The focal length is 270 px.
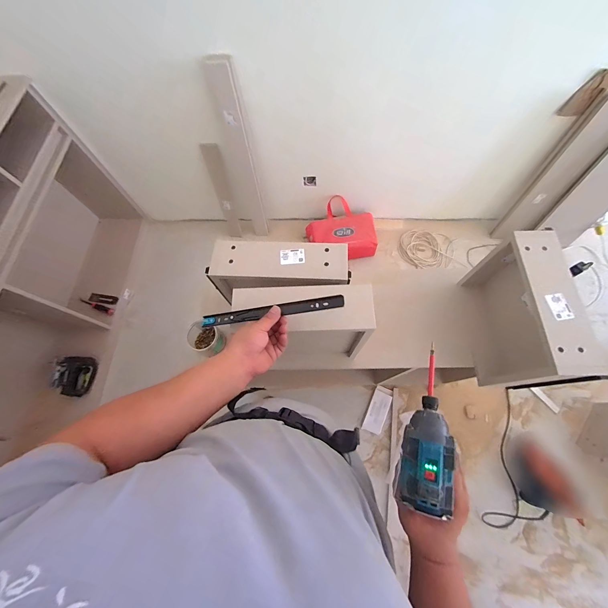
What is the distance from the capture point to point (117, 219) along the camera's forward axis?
1721 mm

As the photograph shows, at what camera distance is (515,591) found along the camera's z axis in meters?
1.207

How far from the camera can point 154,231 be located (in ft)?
5.969

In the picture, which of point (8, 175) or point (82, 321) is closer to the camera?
point (8, 175)

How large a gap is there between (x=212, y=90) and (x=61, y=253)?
109.5 cm

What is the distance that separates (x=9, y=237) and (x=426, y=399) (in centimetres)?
147.2

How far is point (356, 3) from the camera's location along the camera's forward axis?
128.2cm

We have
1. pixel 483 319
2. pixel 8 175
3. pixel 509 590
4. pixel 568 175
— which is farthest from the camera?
pixel 568 175

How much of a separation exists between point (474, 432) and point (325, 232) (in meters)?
1.347

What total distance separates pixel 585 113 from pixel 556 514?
5.966 ft

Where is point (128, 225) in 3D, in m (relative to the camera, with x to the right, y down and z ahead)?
(-1.122, -0.499, 1.757)

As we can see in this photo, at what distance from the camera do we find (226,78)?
3.572 ft

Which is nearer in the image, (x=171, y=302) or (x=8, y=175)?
(x=8, y=175)

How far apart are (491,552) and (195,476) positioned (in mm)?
1724

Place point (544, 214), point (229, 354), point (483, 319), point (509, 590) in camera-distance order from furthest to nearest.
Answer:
point (544, 214)
point (509, 590)
point (483, 319)
point (229, 354)

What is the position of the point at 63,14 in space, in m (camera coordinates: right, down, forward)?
(-0.897, -1.079, 1.024)

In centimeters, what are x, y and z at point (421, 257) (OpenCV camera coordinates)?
(74.4, -29.5, 173.8)

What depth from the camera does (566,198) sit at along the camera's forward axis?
1.499 meters

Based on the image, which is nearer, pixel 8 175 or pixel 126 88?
pixel 8 175

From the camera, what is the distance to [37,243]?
48.43 inches

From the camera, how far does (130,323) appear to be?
1.645 meters

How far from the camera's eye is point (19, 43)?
3.250 ft

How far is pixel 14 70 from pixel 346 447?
171.4 centimetres
